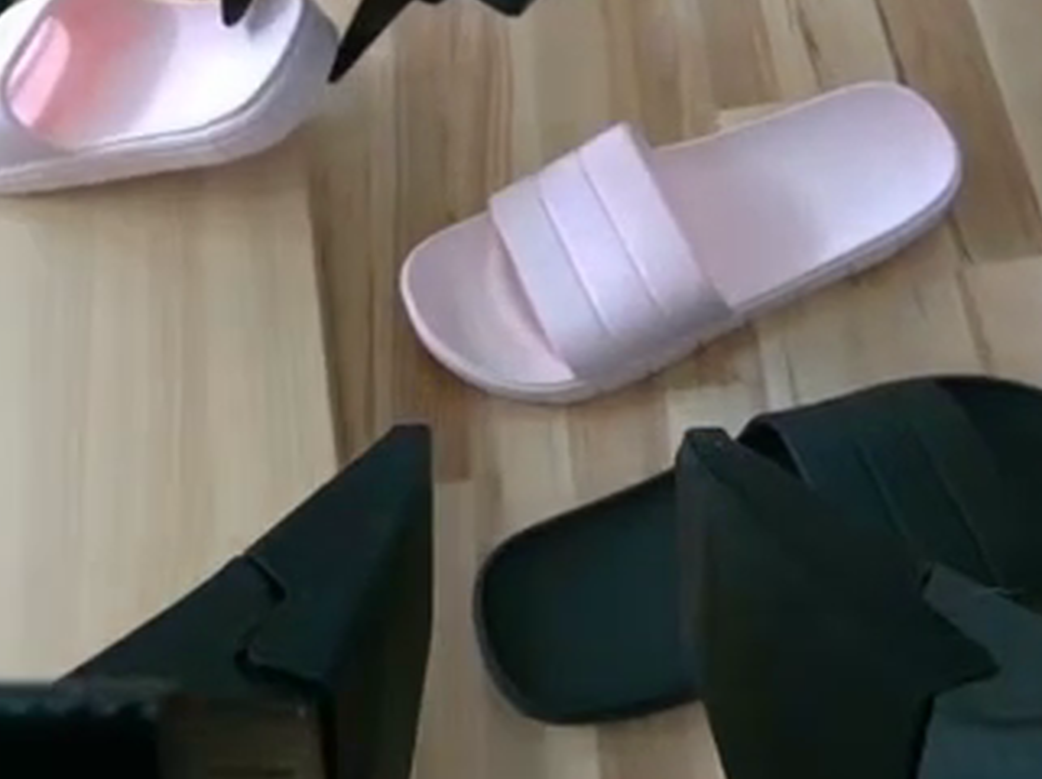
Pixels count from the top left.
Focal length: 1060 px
- true width of the pink strap at [621, 300] (centimetres): 7.1
- closer to viewer the pink strap at [621, 300] vs the black slide at [975, 465]: black slide
